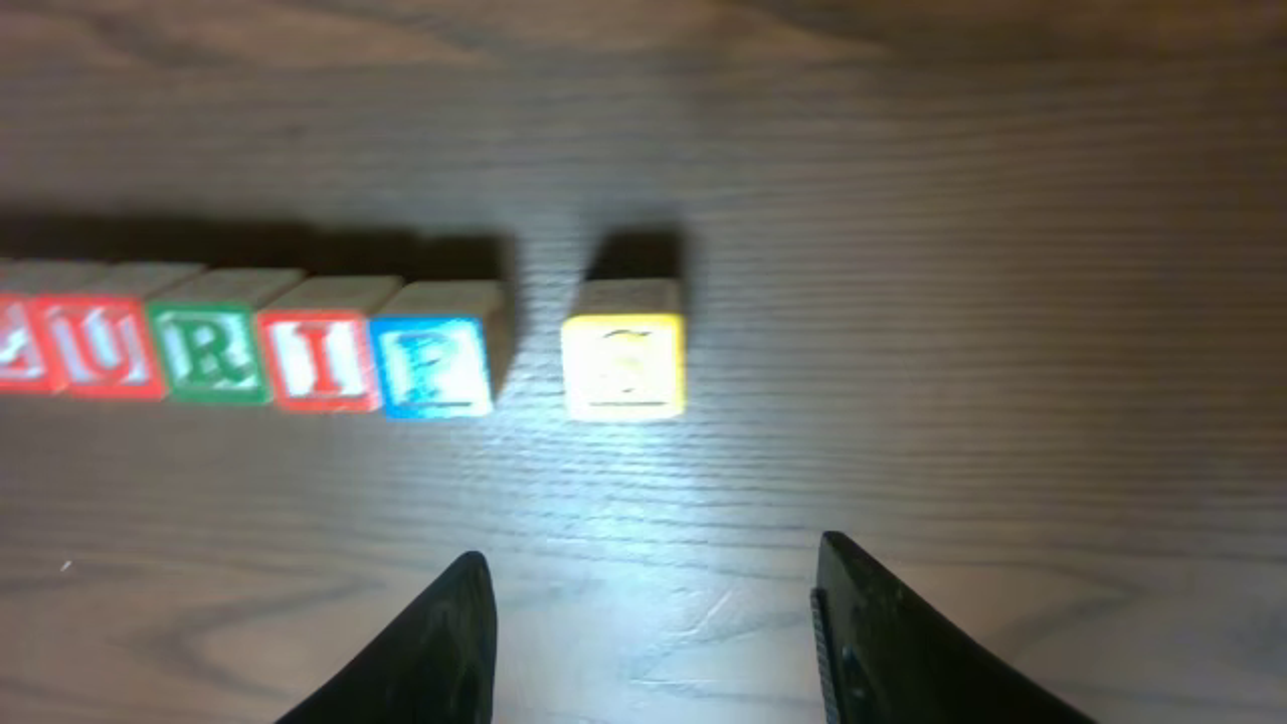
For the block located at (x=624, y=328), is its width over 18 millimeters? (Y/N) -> Y.
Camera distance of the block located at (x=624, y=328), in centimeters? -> 16.8 centimeters.
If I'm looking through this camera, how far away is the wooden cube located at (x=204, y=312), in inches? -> 6.7 inches.
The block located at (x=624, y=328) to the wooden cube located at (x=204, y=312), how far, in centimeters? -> 11.1 centimeters.
